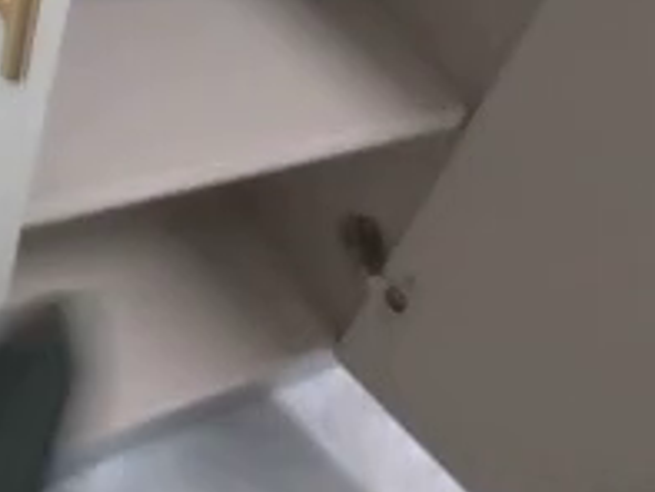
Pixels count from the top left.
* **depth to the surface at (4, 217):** 586 millimetres.
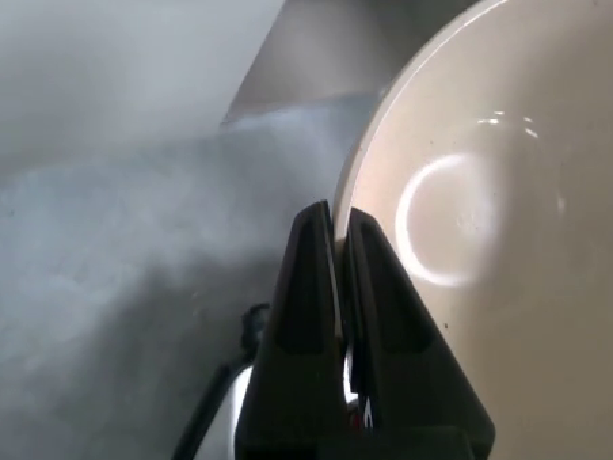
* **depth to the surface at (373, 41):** 706 millimetres.
